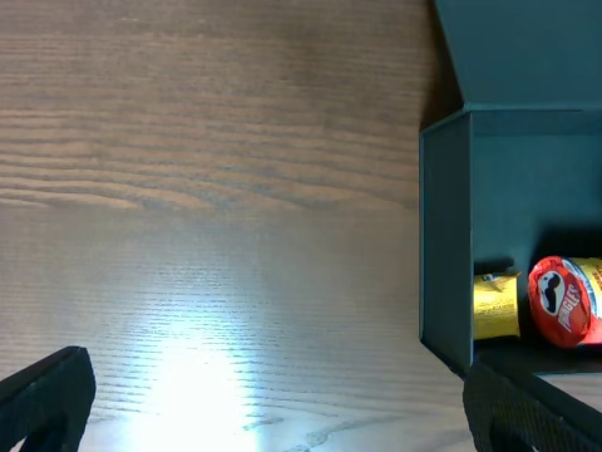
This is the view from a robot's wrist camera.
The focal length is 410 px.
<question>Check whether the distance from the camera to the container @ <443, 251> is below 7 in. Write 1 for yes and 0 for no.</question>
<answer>0</answer>
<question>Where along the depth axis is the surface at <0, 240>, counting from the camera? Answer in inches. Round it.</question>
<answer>13 in or so.</answer>
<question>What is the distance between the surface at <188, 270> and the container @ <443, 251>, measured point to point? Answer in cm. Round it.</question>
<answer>About 21 cm.</answer>
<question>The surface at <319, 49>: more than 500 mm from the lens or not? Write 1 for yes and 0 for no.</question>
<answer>0</answer>
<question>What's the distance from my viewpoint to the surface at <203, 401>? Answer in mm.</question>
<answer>Maybe 345 mm.</answer>
